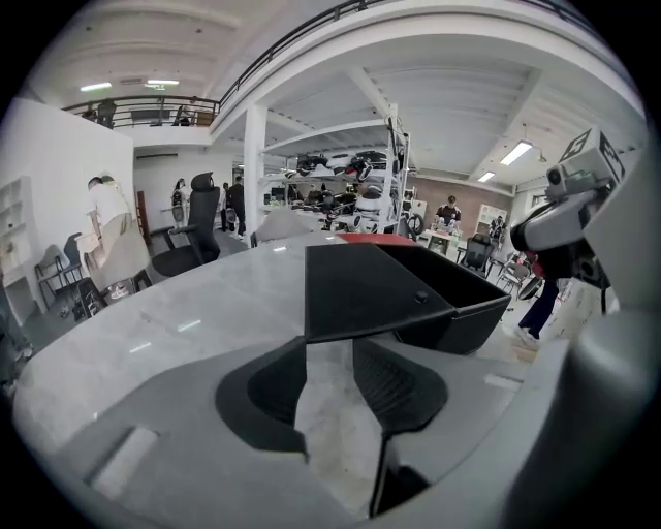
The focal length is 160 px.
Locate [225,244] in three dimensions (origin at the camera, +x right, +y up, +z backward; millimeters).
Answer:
(-2235, 374, -2995)

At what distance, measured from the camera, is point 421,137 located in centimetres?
274.1

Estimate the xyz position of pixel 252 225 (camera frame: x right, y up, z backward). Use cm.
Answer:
(-126.0, 59.0, -237.5)

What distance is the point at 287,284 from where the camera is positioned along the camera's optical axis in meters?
0.315

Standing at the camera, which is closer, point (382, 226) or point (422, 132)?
point (382, 226)

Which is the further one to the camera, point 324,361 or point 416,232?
point 416,232

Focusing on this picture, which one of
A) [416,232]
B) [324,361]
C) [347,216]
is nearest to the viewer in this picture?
[324,361]

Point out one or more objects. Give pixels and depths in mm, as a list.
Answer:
- black rectangular box [470, 311]: 111 mm
- flat black lid [363, 290]: 127 mm

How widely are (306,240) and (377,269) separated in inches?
19.92

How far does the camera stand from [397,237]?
0.589 meters

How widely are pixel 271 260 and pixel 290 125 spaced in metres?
3.712

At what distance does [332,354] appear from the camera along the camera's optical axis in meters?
0.170

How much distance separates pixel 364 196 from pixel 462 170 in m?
5.670

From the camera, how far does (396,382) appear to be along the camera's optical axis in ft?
0.219

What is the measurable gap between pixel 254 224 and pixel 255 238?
1.407 meters

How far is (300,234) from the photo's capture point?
1.362 m

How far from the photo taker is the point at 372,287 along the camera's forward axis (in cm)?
13.0

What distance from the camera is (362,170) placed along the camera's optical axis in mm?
1167
